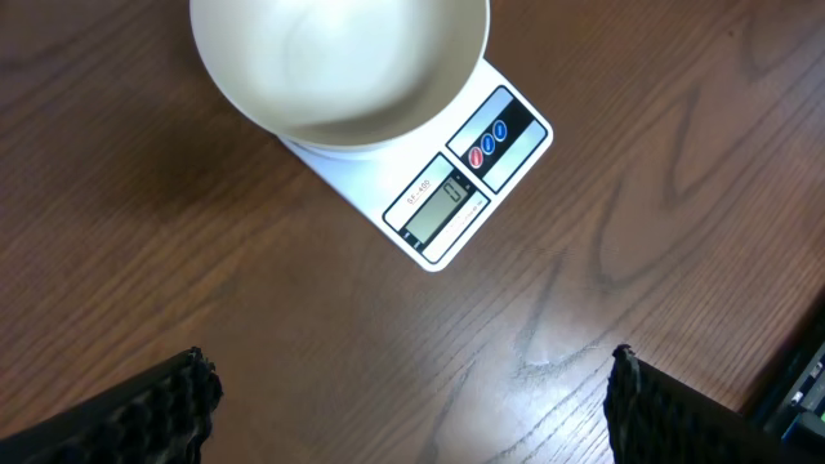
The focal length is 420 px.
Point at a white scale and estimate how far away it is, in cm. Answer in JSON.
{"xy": [428, 184], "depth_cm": 31.6}
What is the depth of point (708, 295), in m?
0.349
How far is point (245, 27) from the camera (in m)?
0.266
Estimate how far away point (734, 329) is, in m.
0.349
